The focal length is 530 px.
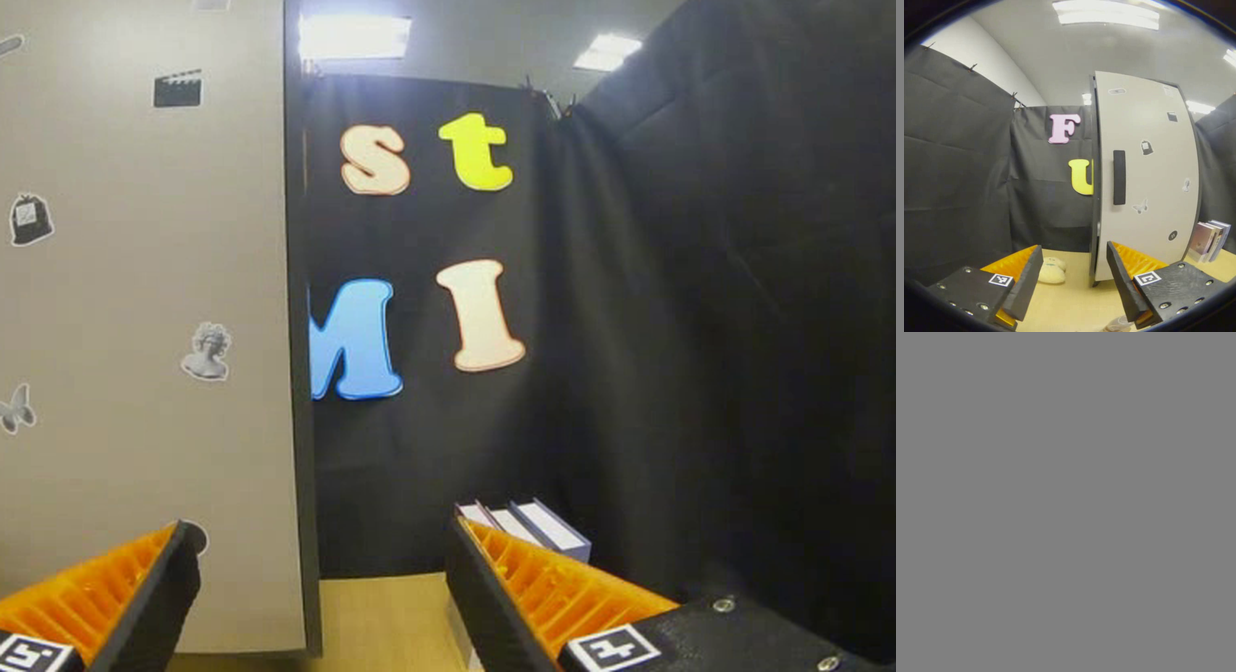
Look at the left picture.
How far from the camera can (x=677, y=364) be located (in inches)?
37.15

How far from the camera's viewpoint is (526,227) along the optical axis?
4.195ft

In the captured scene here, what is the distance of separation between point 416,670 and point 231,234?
23.35 inches

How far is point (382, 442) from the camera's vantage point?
3.536ft

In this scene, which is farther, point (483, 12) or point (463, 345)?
point (483, 12)

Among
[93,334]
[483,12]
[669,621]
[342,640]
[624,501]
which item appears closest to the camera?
[669,621]

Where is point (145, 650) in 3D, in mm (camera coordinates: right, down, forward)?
(-62, 87, 84)

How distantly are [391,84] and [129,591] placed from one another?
149.1cm

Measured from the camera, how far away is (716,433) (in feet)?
2.687

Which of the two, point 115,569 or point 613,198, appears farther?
point 613,198

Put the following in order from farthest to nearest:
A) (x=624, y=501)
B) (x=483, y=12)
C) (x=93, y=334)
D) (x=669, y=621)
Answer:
(x=483, y=12)
(x=624, y=501)
(x=93, y=334)
(x=669, y=621)

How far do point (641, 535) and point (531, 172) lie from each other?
1.040 meters

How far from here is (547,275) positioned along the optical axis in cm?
125.4

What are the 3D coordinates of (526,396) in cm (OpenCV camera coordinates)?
(18.2, 15.3, 116.3)

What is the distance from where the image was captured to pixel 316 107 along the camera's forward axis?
121.1 centimetres

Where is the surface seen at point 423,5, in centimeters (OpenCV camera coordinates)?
(-1.1, -201.7, 228.2)

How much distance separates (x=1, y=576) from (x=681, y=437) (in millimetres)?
1024

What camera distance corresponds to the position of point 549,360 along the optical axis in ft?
3.936

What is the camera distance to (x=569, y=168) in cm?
130.6

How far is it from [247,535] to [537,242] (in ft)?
3.617

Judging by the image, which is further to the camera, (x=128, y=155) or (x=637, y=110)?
(x=637, y=110)

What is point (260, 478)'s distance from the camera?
332 mm

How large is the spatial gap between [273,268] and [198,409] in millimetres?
125
